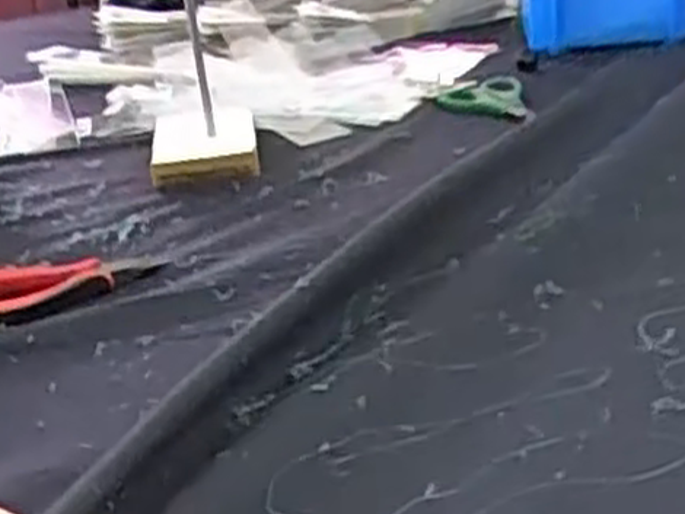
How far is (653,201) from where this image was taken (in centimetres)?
61.7

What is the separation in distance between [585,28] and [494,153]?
0.824 feet

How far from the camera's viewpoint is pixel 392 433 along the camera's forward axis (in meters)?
0.437

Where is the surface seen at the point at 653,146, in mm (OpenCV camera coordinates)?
(185, -66, 680)

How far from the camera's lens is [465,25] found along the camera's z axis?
98.9 centimetres

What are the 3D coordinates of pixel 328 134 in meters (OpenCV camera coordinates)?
(-0.010, -0.088, 0.801)

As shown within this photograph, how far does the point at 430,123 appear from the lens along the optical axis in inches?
30.46

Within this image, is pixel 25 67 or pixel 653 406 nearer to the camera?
pixel 653 406

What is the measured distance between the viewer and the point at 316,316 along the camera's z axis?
519 millimetres

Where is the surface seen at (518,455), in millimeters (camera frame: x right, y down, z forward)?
(65, 74, 414)

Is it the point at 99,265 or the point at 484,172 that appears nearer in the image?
the point at 99,265

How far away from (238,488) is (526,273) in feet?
0.660

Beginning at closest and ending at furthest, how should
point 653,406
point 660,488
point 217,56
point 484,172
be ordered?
point 660,488, point 653,406, point 484,172, point 217,56

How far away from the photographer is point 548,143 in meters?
0.678

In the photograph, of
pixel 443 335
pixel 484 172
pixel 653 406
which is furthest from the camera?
pixel 484 172

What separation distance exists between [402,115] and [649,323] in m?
0.340

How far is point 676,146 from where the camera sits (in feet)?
2.188

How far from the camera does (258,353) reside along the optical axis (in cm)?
49.3

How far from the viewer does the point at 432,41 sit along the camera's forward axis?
3.268 ft

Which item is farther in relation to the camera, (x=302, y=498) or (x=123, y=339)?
(x=123, y=339)

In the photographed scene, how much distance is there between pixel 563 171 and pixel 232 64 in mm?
362

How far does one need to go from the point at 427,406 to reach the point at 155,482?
11.4cm

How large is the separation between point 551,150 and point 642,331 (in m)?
0.200
